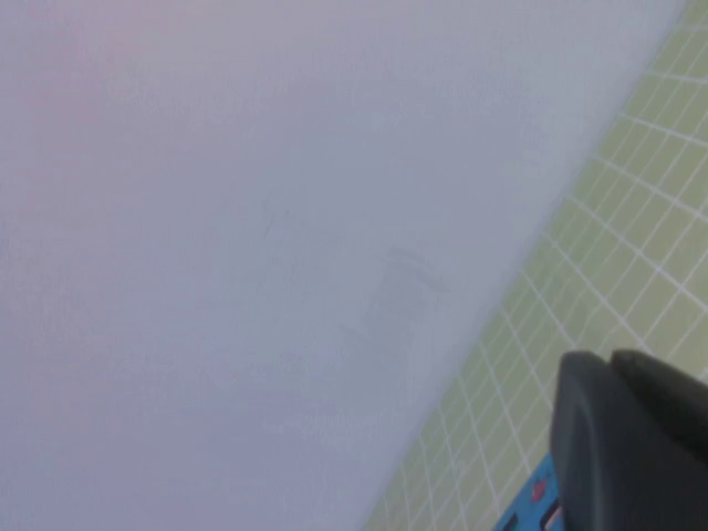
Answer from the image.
<question>I need to know: is the spot at column 618, row 190 nearer the camera than the spot at column 336, row 466 is? Reply YES or NO.</question>
<answer>YES</answer>
<question>Give me the depth of the spot at column 290, row 272. Use m.</question>
<answer>roughly 0.782 metres</answer>
<question>Camera-to-spot at column 545, row 280 range? Use m.</question>
<answer>roughly 0.699 metres</answer>
<question>At what distance from the camera does the spot at column 666, row 115 appear? Use m.</question>
<answer>roughly 0.618 metres</answer>
<question>How far does the camera sit from the spot at column 393, row 434? Use m.</question>
<answer>roughly 0.859 metres</answer>
<question>Is it more than 1 metre from the camera to the spot at column 485, row 309? Reply YES or NO.</question>
<answer>NO</answer>
